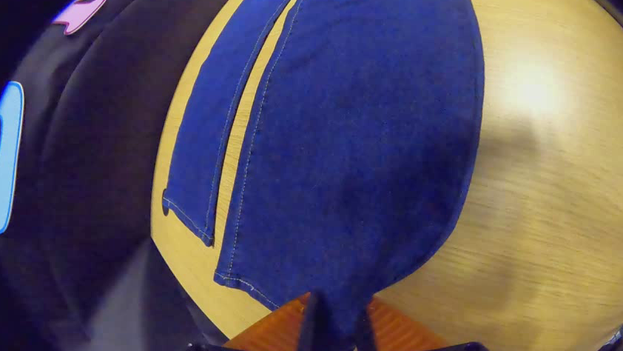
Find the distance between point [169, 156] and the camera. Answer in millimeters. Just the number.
358
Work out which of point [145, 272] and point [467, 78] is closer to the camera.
point [467, 78]
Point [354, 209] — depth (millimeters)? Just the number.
134
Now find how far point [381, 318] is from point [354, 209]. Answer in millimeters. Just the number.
70
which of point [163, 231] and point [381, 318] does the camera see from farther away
point [163, 231]
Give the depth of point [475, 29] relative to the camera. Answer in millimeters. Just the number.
92
